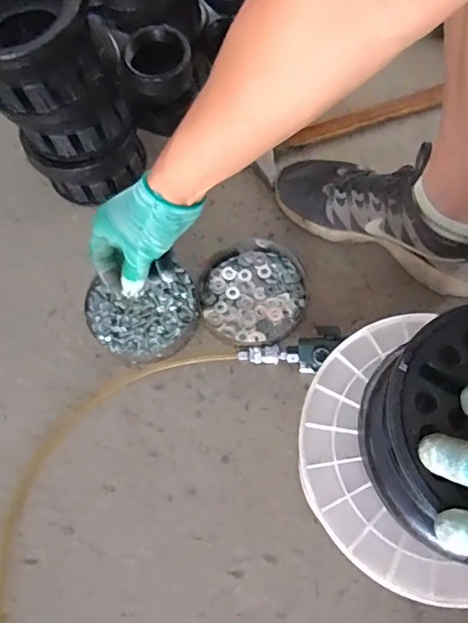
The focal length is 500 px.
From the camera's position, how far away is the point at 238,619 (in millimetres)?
513

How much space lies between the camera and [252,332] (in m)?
0.607

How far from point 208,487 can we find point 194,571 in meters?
0.081

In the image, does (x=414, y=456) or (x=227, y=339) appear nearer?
(x=414, y=456)

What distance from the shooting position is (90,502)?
1.832ft

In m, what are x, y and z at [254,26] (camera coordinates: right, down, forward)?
(0.015, -0.192, 0.330)

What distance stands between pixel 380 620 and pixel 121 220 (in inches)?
18.32

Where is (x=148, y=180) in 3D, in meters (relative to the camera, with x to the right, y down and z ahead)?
(-0.077, -0.122, 0.462)

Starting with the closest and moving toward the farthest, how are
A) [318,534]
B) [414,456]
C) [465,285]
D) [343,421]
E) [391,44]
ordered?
[414,456] → [391,44] → [343,421] → [318,534] → [465,285]

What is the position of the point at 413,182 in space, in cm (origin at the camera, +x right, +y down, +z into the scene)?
(20.0, -14.3, 54.2)

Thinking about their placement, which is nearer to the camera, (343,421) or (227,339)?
(343,421)

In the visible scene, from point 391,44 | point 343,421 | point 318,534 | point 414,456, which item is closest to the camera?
point 414,456

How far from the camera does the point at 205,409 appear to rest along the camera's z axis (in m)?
0.596

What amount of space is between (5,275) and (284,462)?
424 mm

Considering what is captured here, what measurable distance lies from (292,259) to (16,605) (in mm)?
478

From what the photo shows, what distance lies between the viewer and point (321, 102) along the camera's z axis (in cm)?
36.3

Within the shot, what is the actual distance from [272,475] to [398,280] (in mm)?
291

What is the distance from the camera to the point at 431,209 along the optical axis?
1.772ft

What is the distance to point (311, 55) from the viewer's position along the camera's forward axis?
0.329 m

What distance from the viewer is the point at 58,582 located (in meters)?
0.534

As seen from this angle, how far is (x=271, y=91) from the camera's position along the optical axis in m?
0.358

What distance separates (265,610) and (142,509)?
0.161 metres

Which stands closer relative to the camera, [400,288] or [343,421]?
[343,421]
